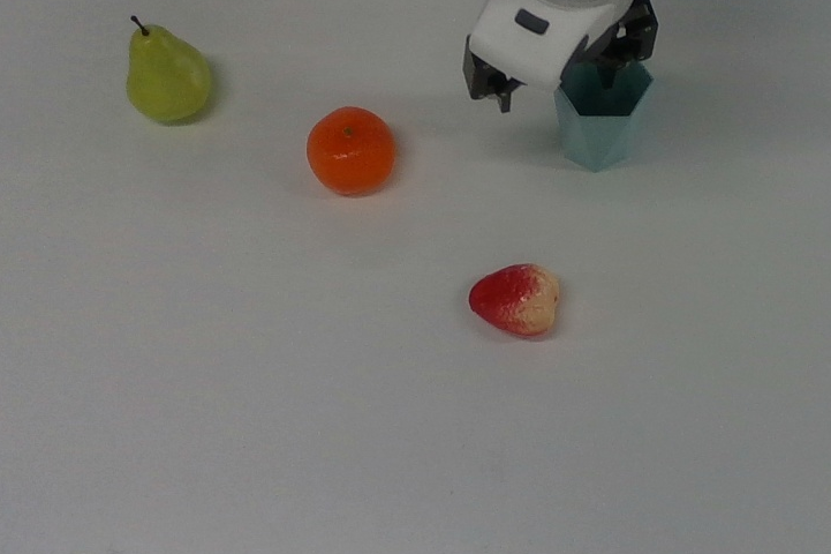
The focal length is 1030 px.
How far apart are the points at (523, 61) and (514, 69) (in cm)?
0.8
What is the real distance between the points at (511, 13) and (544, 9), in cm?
2.1
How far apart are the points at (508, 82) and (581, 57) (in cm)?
8.7
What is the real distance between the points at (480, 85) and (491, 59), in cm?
13.3
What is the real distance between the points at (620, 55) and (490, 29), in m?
0.190
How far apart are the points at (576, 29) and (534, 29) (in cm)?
2.7
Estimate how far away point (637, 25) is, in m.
0.764
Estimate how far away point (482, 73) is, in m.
0.760
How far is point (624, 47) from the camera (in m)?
0.810
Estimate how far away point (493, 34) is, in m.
0.643
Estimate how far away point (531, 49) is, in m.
0.640
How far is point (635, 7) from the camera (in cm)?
76.6
